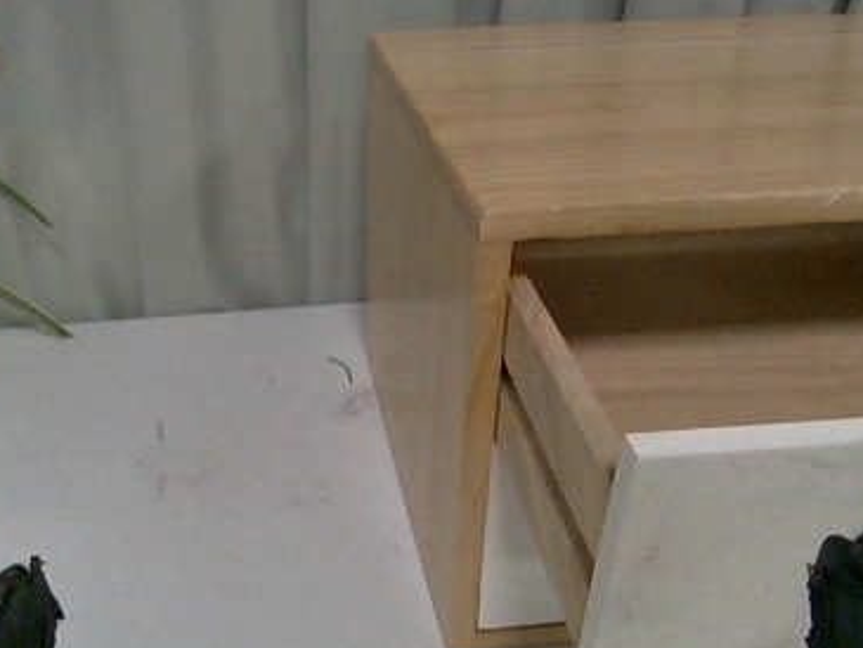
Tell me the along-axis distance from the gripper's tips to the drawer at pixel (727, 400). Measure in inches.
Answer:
about 9.1 in
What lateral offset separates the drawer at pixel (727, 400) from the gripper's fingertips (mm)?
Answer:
152 mm right
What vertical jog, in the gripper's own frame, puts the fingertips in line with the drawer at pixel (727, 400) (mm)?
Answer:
132 mm down
